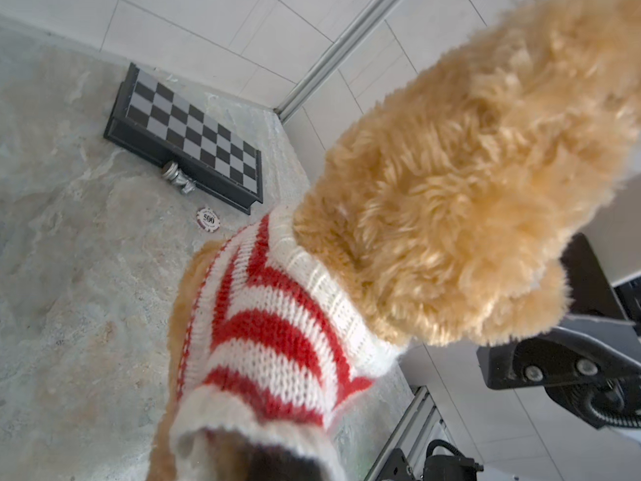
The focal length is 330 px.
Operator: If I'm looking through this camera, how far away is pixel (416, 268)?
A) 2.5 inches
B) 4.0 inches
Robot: B)
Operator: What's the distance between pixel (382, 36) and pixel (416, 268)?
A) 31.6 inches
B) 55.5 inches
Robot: A)
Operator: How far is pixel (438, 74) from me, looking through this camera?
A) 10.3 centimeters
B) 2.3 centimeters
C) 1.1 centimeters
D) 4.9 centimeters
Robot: A)
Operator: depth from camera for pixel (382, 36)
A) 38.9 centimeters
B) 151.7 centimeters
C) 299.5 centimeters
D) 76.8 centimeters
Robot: D)
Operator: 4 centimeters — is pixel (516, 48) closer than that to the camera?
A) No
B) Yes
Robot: A)
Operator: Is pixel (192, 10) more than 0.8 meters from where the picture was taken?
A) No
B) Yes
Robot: A)
